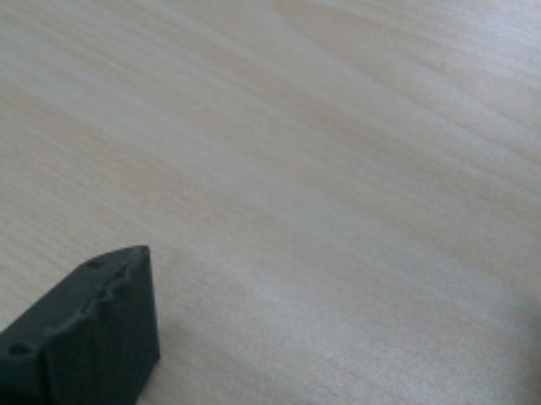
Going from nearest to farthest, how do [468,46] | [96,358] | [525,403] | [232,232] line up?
1. [96,358]
2. [525,403]
3. [232,232]
4. [468,46]

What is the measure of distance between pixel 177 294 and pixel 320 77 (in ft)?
0.231

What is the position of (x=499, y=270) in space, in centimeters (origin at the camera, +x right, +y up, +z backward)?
(5.1, -1.5, -11.1)

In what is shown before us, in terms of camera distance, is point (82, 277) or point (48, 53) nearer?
point (82, 277)

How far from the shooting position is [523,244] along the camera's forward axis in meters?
0.114

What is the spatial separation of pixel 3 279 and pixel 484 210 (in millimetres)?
111

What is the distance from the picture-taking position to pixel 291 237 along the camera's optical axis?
0.119 meters

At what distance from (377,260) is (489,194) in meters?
0.033

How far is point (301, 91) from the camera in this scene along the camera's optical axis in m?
0.141

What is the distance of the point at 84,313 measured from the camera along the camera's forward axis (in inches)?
2.70

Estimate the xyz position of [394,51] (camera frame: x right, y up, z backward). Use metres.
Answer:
(0.035, 0.043, -0.147)

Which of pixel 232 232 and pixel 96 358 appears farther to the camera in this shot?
pixel 232 232

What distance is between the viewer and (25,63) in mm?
153

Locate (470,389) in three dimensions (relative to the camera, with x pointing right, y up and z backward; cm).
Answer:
(4.0, -3.7, -9.8)

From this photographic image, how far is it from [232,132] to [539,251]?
0.262 feet

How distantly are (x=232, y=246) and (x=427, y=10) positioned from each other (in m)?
0.094

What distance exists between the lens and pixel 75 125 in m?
0.140

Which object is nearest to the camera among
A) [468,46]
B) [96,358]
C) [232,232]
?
[96,358]

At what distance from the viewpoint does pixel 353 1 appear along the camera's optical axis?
0.520ft

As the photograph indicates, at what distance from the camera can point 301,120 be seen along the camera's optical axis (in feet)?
0.447

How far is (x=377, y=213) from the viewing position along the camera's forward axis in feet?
0.395

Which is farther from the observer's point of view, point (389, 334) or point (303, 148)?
point (303, 148)

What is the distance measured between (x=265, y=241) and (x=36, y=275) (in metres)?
0.051
